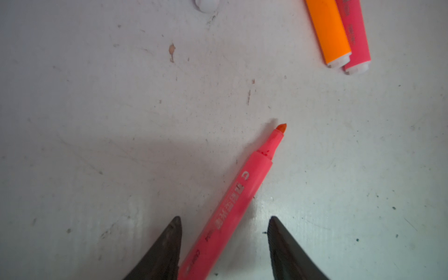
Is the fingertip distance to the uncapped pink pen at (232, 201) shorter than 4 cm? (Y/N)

Y

